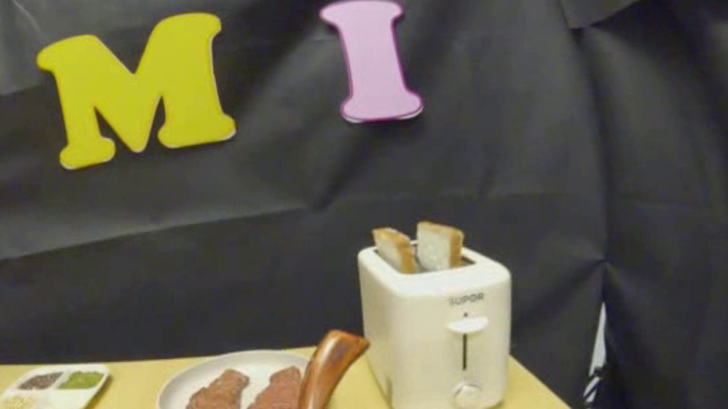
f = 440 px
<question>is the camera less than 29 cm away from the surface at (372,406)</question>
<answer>no</answer>
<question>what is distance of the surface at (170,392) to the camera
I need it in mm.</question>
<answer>428 mm</answer>
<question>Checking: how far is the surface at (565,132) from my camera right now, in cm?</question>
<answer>84.3 cm</answer>
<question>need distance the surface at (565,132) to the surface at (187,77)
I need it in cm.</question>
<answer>75.4 cm</answer>
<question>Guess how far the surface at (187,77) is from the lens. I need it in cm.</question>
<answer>73.2 cm</answer>
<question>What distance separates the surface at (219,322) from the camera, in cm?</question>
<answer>77.9 cm</answer>
